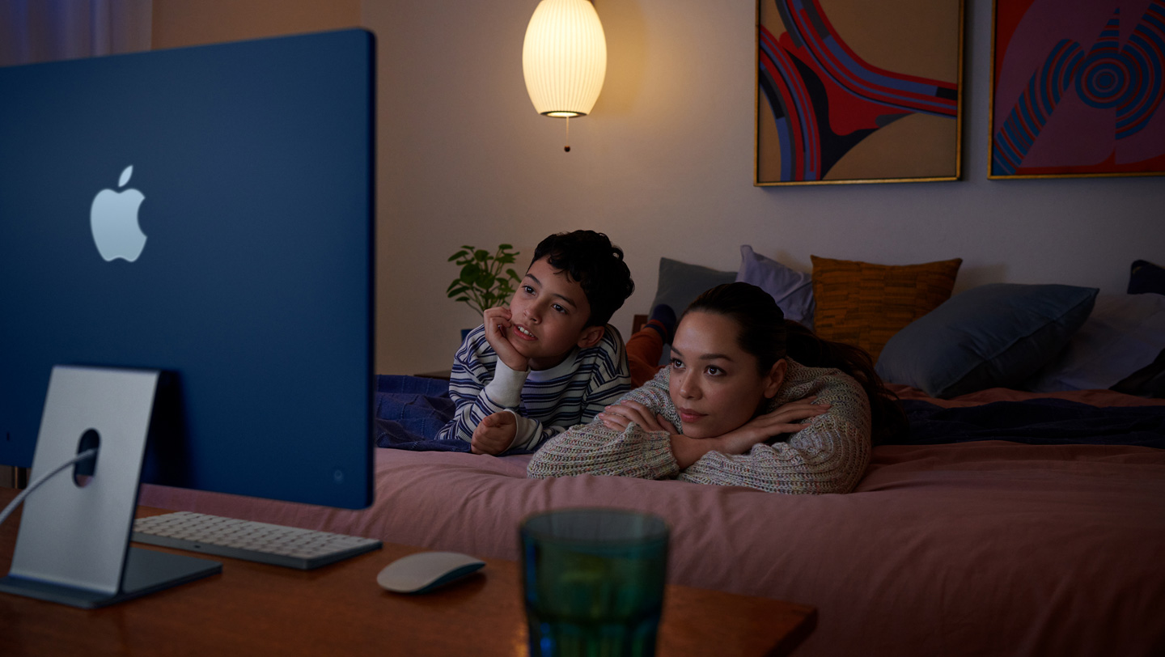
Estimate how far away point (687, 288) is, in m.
3.094
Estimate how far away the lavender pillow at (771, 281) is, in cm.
298.8
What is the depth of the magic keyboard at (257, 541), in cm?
80.3
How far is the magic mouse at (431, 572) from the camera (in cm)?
68.8
